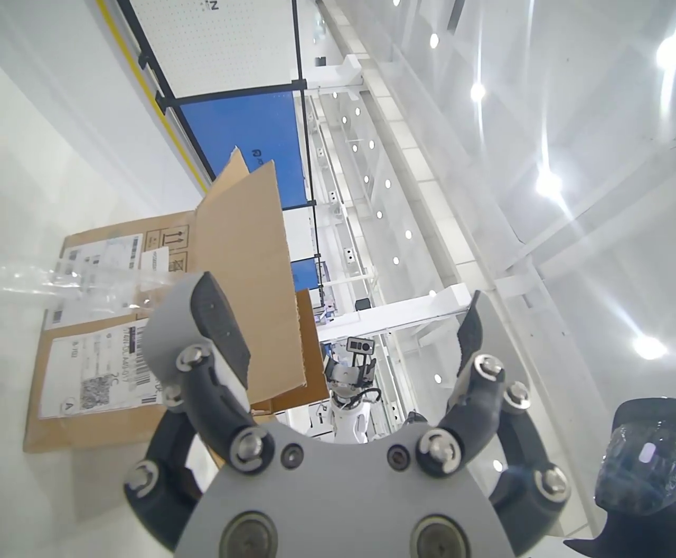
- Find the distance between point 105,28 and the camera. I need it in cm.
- 128.1 cm
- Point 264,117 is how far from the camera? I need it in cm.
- 218.8 cm
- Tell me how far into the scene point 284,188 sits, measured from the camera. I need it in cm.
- 295.5 cm
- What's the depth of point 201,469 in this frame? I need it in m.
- 0.461 m
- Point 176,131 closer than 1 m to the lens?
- Nope
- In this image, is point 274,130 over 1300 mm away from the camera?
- Yep
